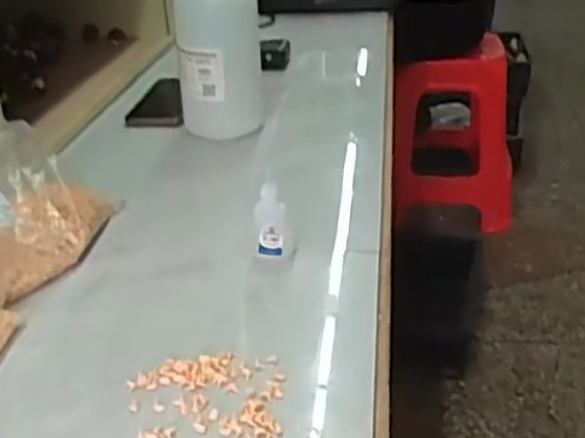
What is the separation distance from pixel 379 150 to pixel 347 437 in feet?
1.733

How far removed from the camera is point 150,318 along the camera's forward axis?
2.012ft

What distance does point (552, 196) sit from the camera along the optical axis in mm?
2195

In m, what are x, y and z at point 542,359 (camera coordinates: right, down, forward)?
(0.518, 0.293, 1.649)

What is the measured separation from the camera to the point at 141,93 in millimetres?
1153

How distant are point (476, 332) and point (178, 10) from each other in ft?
3.666

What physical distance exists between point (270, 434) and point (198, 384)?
0.227ft

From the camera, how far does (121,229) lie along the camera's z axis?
0.715 metres

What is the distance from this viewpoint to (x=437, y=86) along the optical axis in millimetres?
1925

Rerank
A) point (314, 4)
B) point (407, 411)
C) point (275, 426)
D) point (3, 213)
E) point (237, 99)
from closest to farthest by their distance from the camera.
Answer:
point (275, 426)
point (3, 213)
point (237, 99)
point (314, 4)
point (407, 411)

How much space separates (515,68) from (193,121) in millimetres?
2064

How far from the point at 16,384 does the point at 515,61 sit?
8.193 ft

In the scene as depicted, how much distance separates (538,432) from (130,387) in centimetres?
113.2

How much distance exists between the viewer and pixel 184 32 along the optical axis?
0.870 metres

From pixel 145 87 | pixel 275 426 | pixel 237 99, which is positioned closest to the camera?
pixel 275 426

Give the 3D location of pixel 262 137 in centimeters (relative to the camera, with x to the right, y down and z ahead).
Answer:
(-3.6, -9.6, 92.6)

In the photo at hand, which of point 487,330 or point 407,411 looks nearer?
point 407,411

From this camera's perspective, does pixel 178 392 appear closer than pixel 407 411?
Yes

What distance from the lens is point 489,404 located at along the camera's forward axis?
5.006 ft

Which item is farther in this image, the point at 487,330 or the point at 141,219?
the point at 487,330

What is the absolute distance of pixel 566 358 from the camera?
1.590 metres

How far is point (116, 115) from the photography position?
3.100 ft

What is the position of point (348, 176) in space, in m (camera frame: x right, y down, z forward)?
(0.068, -0.053, 0.961)
